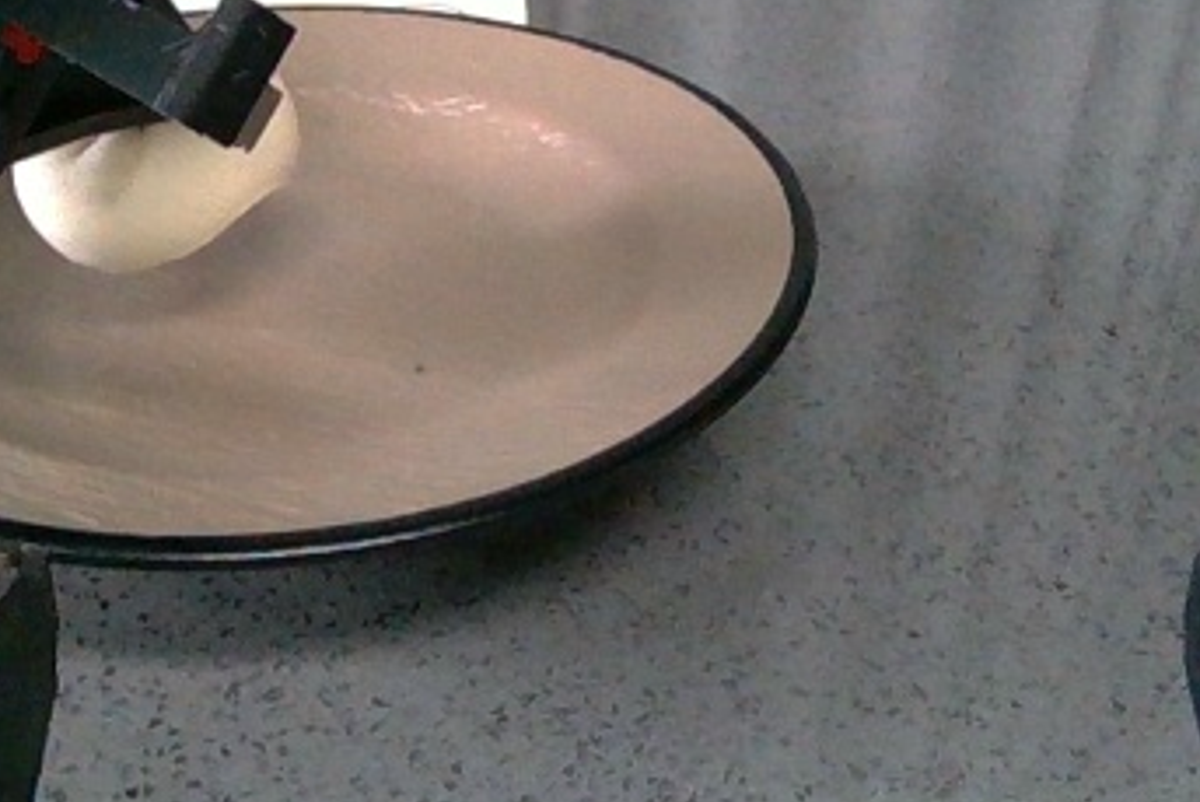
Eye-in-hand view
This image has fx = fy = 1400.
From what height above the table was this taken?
0.186 m

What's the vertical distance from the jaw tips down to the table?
0.116 m

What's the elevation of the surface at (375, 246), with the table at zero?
0.020 m

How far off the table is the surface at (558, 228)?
0.028 m

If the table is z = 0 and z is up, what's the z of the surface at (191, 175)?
0.058 m

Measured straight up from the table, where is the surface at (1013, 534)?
0.000 m

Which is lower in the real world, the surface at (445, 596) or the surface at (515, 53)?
The surface at (445, 596)

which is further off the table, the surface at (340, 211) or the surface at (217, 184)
The surface at (217, 184)

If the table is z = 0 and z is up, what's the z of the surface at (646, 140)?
0.043 m

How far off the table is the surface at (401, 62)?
0.045 m

